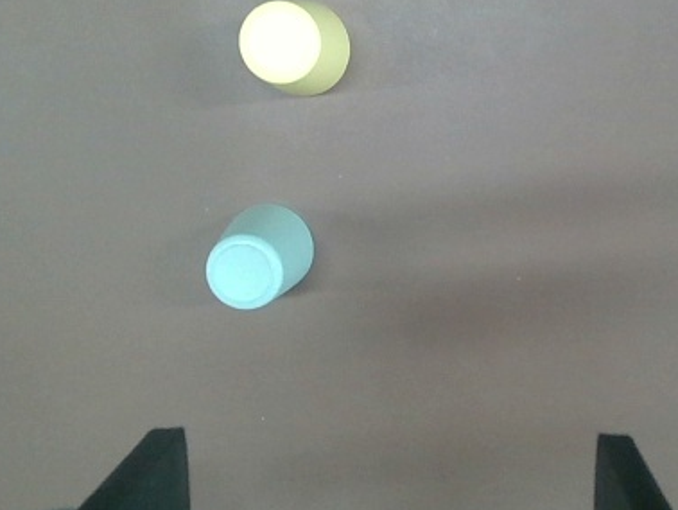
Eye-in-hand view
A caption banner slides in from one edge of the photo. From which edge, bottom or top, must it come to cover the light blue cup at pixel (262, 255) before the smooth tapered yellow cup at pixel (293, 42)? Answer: bottom
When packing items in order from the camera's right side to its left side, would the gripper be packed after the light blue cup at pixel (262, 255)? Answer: no
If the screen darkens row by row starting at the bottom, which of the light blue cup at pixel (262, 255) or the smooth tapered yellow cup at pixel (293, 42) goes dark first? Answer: the light blue cup
